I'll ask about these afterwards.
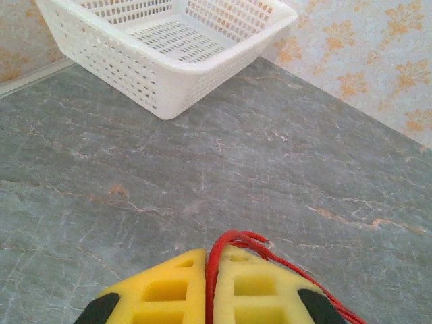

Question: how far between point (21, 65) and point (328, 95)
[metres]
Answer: roughly 0.530 m

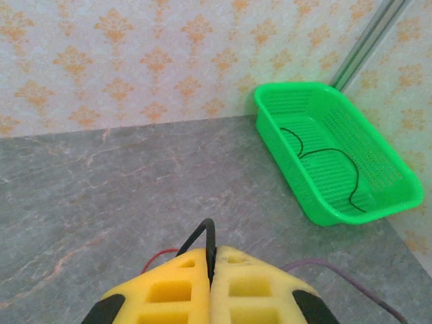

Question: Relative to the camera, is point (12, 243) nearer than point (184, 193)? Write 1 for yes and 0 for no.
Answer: 1

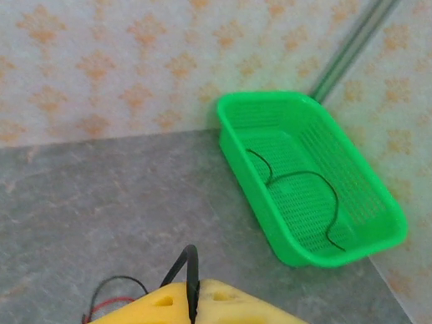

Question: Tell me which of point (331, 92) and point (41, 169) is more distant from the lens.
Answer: point (331, 92)

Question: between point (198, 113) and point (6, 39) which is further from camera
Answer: point (198, 113)

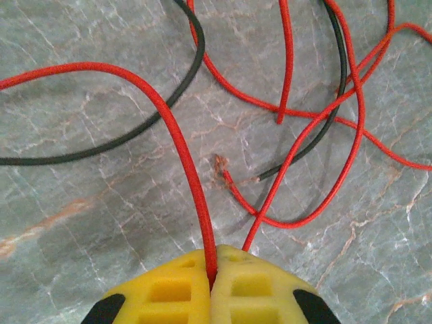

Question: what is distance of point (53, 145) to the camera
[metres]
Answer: roughly 0.117 m

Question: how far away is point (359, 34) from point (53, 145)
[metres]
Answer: roughly 0.188 m

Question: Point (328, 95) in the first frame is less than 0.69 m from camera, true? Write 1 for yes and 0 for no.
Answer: 1

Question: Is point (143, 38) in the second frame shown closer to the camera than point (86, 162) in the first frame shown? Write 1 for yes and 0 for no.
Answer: 0

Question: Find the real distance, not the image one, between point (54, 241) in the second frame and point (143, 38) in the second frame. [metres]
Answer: roughly 0.366 m

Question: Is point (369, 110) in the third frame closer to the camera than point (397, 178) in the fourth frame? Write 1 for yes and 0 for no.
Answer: 0

